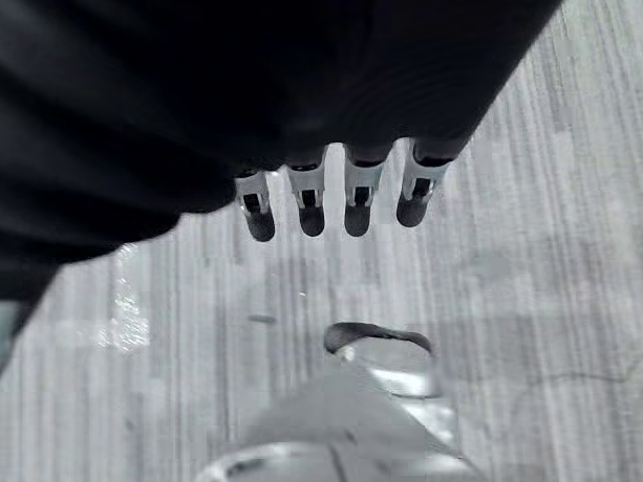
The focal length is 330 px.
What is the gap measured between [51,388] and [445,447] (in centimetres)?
88.7

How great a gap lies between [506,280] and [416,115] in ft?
1.939

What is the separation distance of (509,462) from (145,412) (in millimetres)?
674

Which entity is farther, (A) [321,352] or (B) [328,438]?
(A) [321,352]

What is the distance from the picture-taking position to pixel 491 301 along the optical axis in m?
0.585

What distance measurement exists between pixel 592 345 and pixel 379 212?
0.408 m

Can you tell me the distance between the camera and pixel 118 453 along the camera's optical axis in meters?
0.656

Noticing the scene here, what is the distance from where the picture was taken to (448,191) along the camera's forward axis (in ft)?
2.072

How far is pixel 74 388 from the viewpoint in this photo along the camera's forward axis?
2.271 feet

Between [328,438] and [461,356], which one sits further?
[461,356]

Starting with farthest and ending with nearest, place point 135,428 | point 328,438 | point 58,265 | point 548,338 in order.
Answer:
1. point 135,428
2. point 548,338
3. point 328,438
4. point 58,265

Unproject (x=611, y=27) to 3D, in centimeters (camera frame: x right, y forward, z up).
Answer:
(56.0, 67.1, 41.3)

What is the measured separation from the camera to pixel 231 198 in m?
0.098

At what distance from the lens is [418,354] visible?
31.1 centimetres

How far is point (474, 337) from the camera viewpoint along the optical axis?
22.66 inches

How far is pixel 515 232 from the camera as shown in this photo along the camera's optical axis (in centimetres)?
60.5

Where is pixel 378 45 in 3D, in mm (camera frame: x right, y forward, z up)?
(10, 64, 36)

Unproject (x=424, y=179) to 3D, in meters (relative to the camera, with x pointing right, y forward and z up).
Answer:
(0.043, 0.144, 0.026)

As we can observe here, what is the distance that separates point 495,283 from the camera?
0.590 m

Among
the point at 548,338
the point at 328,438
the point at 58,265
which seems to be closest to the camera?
the point at 58,265

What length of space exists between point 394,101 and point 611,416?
67.4 cm

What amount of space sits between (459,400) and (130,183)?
0.627 metres
